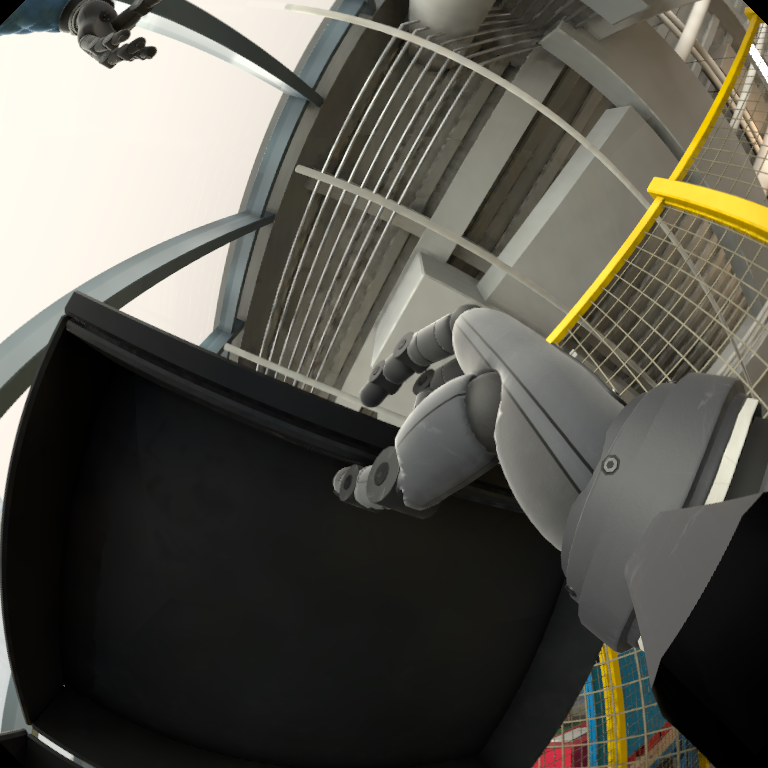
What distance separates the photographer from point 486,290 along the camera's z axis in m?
1.994

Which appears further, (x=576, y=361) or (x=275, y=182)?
(x=275, y=182)

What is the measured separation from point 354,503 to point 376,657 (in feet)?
0.629

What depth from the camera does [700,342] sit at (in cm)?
299.2

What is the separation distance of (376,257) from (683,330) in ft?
13.818

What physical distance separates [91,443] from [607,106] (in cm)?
392.0

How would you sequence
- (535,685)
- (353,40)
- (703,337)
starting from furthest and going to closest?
(703,337) > (353,40) > (535,685)

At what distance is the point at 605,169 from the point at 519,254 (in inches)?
33.44

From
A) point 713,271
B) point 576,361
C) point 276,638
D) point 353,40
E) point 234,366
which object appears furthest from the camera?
point 713,271

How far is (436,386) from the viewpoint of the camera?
0.167 meters

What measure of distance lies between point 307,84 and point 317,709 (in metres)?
2.110

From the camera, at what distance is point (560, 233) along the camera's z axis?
1.601m

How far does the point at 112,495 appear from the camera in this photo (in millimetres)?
167

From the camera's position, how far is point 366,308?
317.7cm

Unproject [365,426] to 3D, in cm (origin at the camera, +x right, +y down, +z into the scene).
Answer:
(-0.9, 2.2, 16.1)

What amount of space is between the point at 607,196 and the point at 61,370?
92.45 inches

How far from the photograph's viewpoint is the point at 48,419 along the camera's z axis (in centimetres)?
11.7

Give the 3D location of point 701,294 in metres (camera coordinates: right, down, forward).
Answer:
(4.303, -1.213, 2.616)

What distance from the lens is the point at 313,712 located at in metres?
0.168

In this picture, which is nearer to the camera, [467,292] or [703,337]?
[467,292]

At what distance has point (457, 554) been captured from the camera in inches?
9.60

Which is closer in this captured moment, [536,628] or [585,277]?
[536,628]

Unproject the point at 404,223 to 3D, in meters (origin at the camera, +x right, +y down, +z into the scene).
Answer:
(0.163, -1.275, 2.294)
